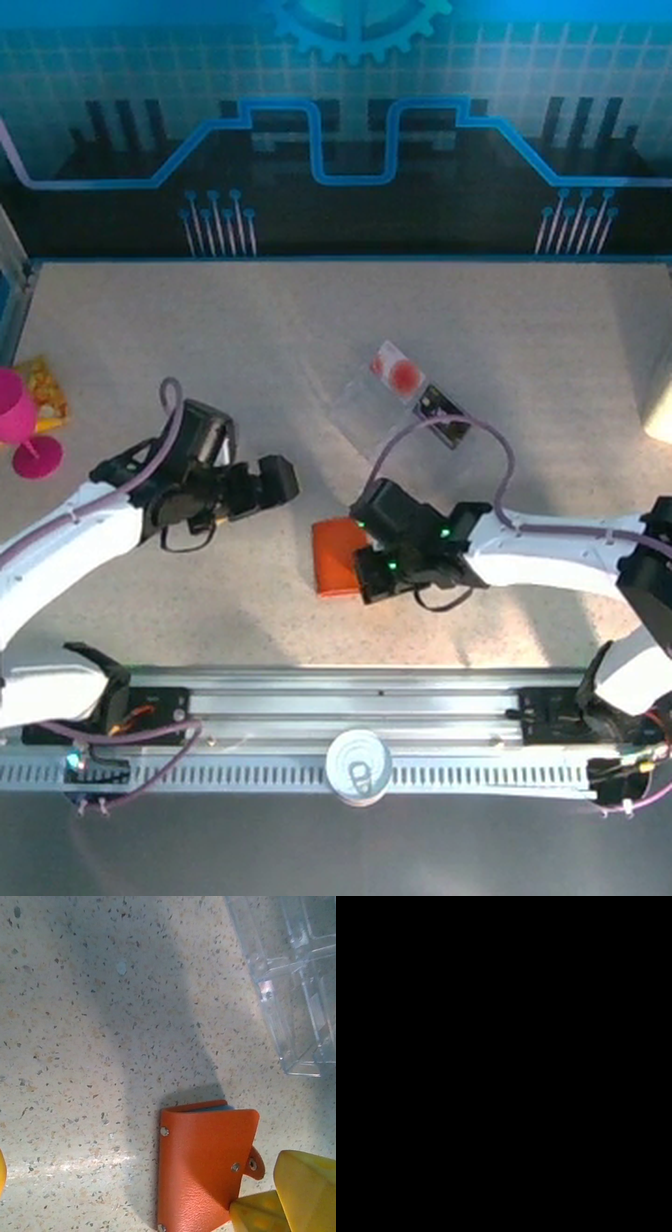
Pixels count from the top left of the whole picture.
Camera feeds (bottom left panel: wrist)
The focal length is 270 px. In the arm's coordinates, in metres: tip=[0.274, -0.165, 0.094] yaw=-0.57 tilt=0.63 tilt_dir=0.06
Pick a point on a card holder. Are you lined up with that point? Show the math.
Card holder: at (205, 1165)
Spot straight below the gripper: (69, 1105)
Offset right in the picture ≈ 0.093 m
Offset up in the picture ≈ -0.053 m
Picture right, in the arm's axes = (cos(yaw), sin(yaw)) = (cos(-0.57), sin(-0.57)) = (0.842, -0.540)
Picture up, in the arm's axes = (-sin(yaw), cos(yaw)) = (0.540, 0.842)
Move = offset right * picture right + offset up * picture up = 0.093 * (0.842, -0.540) + (-0.053) * (0.540, 0.842) = (0.050, -0.095) m
Goal = tip + move = (0.274, -0.165) + (0.050, -0.095) = (0.324, -0.260) m
Distance to move = sqrt(0.050^2 + (-0.095)^2) = 0.107 m
Lined up (within 0.02 m)? 0.107 >= 0.02, so no
